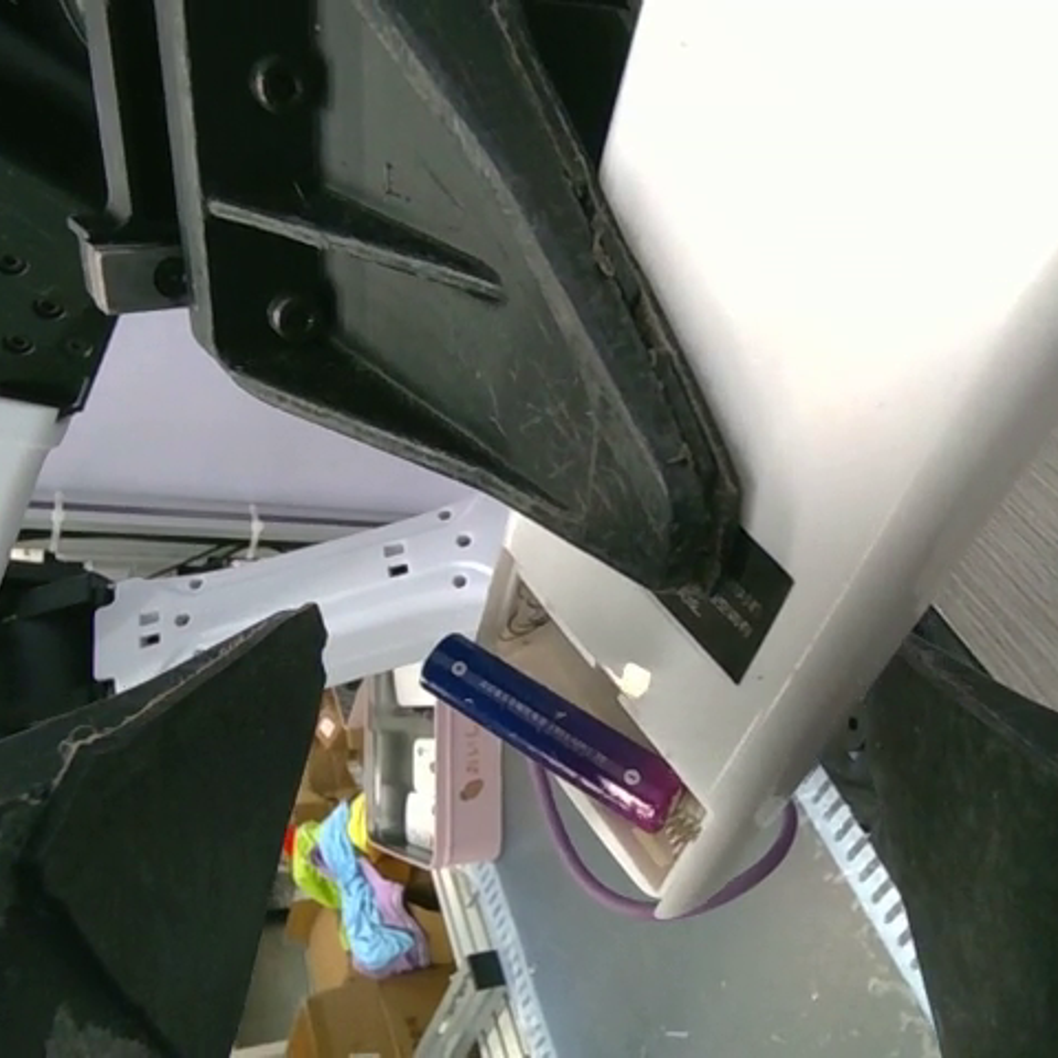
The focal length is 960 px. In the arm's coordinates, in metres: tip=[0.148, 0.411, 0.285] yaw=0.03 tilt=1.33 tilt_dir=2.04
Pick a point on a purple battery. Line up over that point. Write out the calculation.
Purple battery: at (514, 706)
Where the gripper would land: (587, 639)
Error right in the picture ≈ 0.003 m
Error up in the picture ≈ -0.010 m
Picture right, in the arm's axes = (cos(yaw), sin(yaw)) = (cos(0.03), sin(0.03)) = (1.000, 0.030)
Picture up, in the arm's axes = (-sin(yaw), cos(yaw)) = (-0.030, 1.000)
Move = error right × picture right + error up × picture up = 0.003 × (1.000, 0.030) + (-0.010) × (-0.030, 1.000) = (0.003, -0.010) m
New position = tip + move = (0.148, 0.411) + (0.003, -0.010) = (0.151, 0.401) m
Length of the move = √(0.003² + (-0.010)²) = 0.010 m
Already lined up (within 0.02 m)? 0.010 < 0.02, so yes
